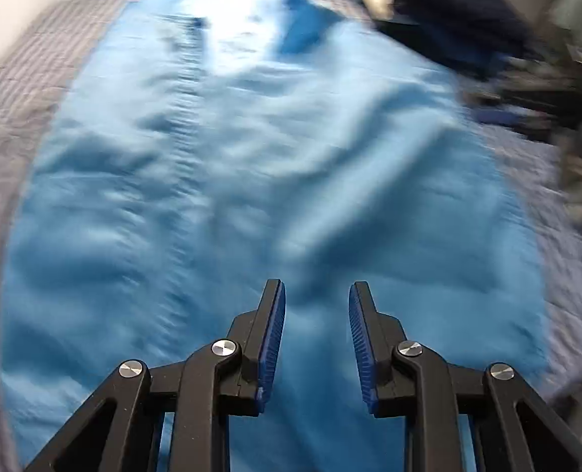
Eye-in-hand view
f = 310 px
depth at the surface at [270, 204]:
228 millimeters
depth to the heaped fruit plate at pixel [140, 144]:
Not in view
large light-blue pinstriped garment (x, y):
[253, 175]
